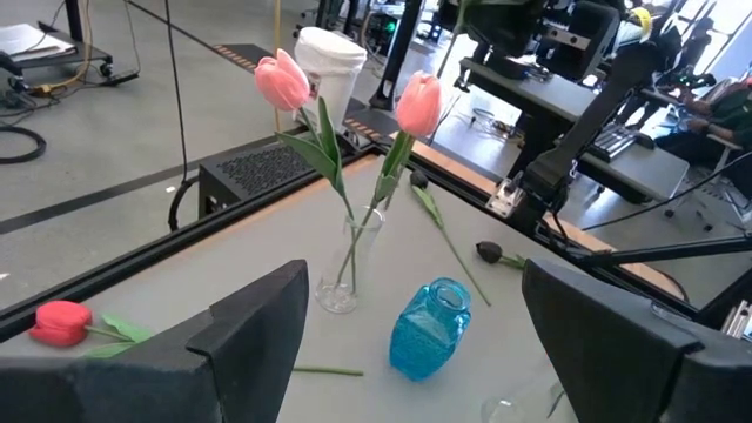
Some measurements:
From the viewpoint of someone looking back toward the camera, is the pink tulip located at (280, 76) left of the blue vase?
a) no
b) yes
a)
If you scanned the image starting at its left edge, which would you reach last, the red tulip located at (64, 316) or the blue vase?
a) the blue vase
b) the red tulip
a)
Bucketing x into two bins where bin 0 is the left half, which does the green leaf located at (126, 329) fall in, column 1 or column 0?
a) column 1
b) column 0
b)
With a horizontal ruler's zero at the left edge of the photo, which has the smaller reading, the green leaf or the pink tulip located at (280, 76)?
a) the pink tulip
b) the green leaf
b)
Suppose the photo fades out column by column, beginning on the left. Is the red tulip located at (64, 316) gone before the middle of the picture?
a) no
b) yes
b)
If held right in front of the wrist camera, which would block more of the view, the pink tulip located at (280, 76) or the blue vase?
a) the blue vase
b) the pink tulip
a)
